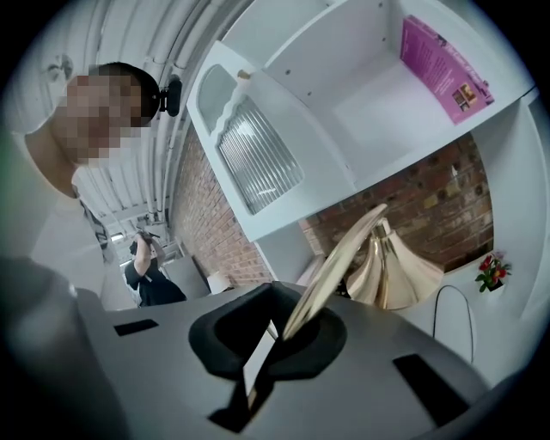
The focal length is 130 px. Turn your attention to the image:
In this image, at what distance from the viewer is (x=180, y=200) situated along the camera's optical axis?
175.2cm

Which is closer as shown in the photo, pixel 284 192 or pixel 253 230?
pixel 284 192

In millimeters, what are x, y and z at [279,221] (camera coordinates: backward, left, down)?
(-278, -16, 7)

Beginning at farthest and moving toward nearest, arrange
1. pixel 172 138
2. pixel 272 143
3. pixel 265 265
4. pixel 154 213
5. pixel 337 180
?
1. pixel 154 213
2. pixel 172 138
3. pixel 265 265
4. pixel 272 143
5. pixel 337 180

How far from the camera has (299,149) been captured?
7.88 inches

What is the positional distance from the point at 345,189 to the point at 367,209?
0.35 metres

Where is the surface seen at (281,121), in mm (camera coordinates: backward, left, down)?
(-201, -17, -173)

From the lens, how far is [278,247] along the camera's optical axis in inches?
16.54

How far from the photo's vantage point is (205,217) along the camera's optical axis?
1.29 metres

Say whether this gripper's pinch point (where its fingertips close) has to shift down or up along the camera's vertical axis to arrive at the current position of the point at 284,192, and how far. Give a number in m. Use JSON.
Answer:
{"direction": "up", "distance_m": 0.103}

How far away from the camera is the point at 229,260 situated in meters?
1.23

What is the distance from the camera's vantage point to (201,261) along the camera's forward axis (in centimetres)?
190.9

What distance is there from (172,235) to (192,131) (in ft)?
9.70

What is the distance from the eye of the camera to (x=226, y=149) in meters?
0.33

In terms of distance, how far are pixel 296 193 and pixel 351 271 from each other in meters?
0.53

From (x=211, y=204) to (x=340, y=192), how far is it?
45.24 inches

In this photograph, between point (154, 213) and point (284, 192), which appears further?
point (154, 213)

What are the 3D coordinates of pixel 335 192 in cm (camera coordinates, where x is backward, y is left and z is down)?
(-18.6, -9.7, -3.9)

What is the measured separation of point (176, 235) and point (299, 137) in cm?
344.7

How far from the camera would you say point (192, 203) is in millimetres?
1433

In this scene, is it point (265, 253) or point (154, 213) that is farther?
point (154, 213)

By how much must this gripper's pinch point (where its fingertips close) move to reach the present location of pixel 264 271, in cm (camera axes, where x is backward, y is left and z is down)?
(-82.9, 5.2, 35.4)

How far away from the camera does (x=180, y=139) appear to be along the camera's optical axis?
46.35 inches

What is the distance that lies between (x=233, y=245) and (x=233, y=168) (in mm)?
878

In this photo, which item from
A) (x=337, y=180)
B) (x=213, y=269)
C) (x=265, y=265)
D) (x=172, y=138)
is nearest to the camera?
(x=337, y=180)

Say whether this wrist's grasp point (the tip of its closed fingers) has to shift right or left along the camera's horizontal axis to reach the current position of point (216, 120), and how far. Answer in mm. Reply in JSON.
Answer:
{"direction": "left", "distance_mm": 156}

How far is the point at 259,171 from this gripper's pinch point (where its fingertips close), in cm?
23.6
